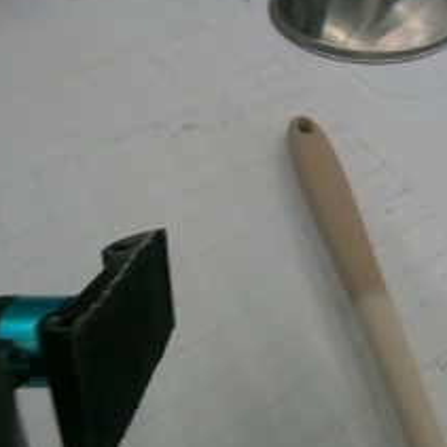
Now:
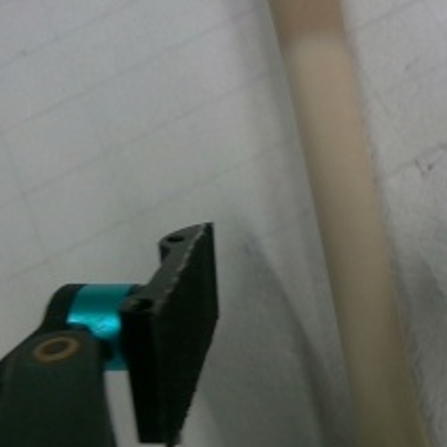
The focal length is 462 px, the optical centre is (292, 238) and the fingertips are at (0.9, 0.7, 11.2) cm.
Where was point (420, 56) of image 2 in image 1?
[426, 298]
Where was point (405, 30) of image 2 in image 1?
[414, 283]
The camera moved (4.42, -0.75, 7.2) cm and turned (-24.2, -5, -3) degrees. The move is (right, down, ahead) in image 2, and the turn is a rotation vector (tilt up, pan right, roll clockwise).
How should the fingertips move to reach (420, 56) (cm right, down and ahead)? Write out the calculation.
Match in image 1: (426, 298)
Lens distortion: small
Corrected for the turn = (426, 298) rotated by (24.2, 5, 3) degrees = (479, 106)
Shift in x = 479 − 420 = 59 px
Pixels from centre = 479 − 292 = 187 px
Depth = (focal length × move right − pixels from centre × move ahead) / shift = (462 × 4.42 − 187 × 7.2) / 59 = (2042.04 − 1346.4) / 59 = 695.64 / 59 = 11.8 cm
Right of the camera = (x − centre x) × depth / focal length = (420 − 292) × 11.8 / 462 = 3.3 cm
Down from the camera = (y − centre y) × depth / focal length = (56 − 238) × 11.8 / 462 = -4.6 cm
Offset = (right, down, depth) − fingertips = (3.3, -4.6, 11.8) − (0.9, 0.7, 11.2) = (2.4, -5.3, 0.6) cm
Would closing now pinch that exact spot? no
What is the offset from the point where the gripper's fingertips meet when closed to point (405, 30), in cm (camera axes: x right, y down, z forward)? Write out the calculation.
Match in image 1: (414, 283)
Lens distortion: small
Corrected for the turn = (414, 283) rotated by (24.2, 5, 3) degrees = (469, 89)
Shift in x = 469 − 405 = 64 px
Pixels from centre = 469 − 292 = 177 px
Depth = (focal length × move right − pixels from centre × move ahead) / shift = (462 × 4.42 − 177 × 7.2) / 64 = (2042.04 − 1274.4) / 64 = 767.64 / 64 = 12.0 cm
Right of the camera = (x − centre x) × depth / focal length = (405 − 292) × 12.0 / 462 = 2.9 cm
Down from the camera = (y − centre y) × depth / focal length = (30 − 238) × 12.0 / 462 = -5.4 cm
Offset = (right, down, depth) − fingertips = (2.9, -5.4, 12.0) − (0.9, 0.7, 11.2) = (2.0, -6.1, 0.8) cm
Would closing now pinch that exact spot? no
